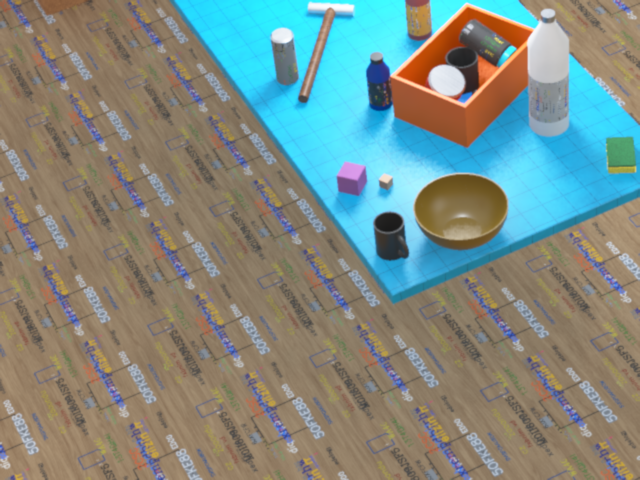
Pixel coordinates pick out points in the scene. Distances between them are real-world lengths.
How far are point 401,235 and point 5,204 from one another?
1.94 m

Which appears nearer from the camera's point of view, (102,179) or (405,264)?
(405,264)

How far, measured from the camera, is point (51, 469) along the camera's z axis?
472.3 cm

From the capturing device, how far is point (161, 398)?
4854mm

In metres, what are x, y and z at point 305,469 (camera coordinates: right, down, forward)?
(-0.036, 0.576, 4.644)

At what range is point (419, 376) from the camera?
15.820 feet

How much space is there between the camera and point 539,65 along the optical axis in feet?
12.97

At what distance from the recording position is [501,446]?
4.64m

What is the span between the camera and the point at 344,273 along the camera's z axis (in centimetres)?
510.8

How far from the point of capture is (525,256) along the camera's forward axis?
16.690ft

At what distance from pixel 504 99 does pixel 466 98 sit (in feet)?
0.28

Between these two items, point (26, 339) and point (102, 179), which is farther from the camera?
point (102, 179)

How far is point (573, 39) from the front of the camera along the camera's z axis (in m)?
5.71

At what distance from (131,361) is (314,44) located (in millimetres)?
1086

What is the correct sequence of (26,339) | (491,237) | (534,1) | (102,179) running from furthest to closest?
(534,1) > (102,179) > (26,339) > (491,237)

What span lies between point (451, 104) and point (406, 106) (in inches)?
5.53

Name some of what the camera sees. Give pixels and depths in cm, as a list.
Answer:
- hammer [321, 41]: 436.1 cm
- jar [486, 43]: 416.4 cm

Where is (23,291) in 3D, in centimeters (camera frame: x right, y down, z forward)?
(-83.0, 14.4, 517.8)
